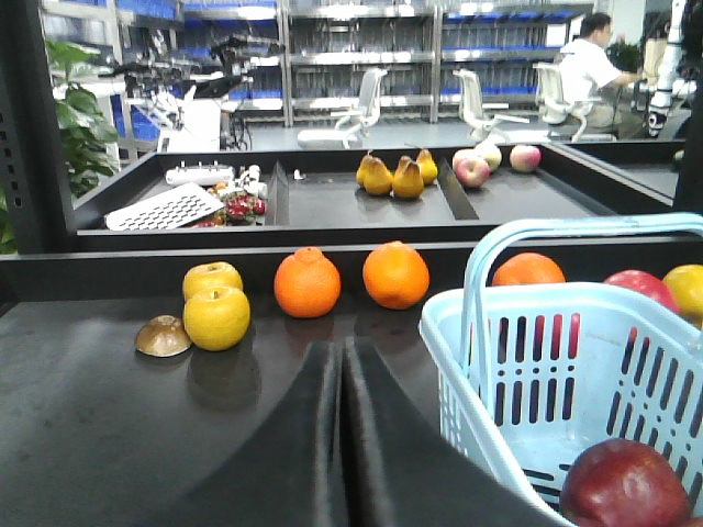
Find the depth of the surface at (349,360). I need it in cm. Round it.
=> About 11 cm.
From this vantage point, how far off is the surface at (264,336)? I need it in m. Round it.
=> About 0.70 m.
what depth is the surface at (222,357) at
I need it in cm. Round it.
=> About 66 cm.
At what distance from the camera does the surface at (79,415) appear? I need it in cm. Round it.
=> About 56 cm.
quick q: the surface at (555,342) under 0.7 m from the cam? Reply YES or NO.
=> YES.
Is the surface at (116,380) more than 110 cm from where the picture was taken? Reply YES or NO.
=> NO.
